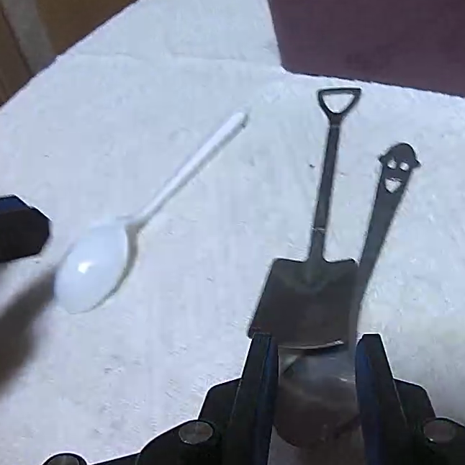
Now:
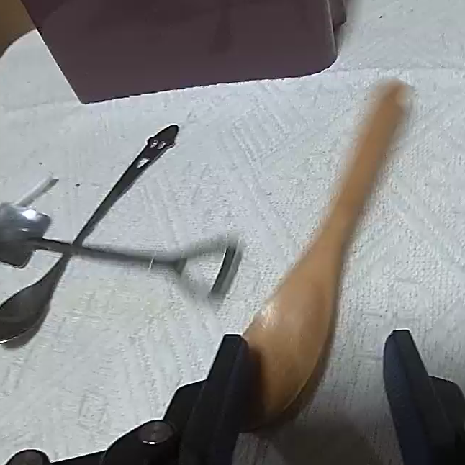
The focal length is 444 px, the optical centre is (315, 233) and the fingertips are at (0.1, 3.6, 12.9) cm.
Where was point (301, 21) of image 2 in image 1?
out of view
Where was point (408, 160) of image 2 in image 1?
out of view
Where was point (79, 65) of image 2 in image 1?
[300, 28]
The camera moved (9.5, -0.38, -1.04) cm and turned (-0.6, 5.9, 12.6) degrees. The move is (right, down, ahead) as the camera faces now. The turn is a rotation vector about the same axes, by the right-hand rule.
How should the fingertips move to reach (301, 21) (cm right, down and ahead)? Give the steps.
Same point in image 1: out of view, so can't triangulate
Estimated depth: about 19.9 cm
Right of the camera: about -0.7 cm
Down from the camera: about -10.4 cm
From the fingertips = (right, down, depth) - fingertips = (-0.7, -10.4, 19.9) - (0.1, 3.6, 12.9) = (-0.8, -14.0, 7.0) cm
Is that point where the fingertips would close? no
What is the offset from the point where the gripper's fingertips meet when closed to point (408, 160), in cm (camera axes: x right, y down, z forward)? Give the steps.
Same point in image 1: out of view, so can't triangulate
Estimated depth: about 17.2 cm
Right of the camera = (x - centre x) * depth / focal length = (408 - 315) * 17.2 / 444 = 3.6 cm
Down from the camera = (y - centre y) * depth / focal length = (160 - 233) * 17.2 / 444 = -2.8 cm
From the fingertips = (right, down, depth) - fingertips = (3.6, -2.8, 17.2) - (0.1, 3.6, 12.9) = (3.5, -6.4, 4.3) cm
Is that point where the fingertips would close? no
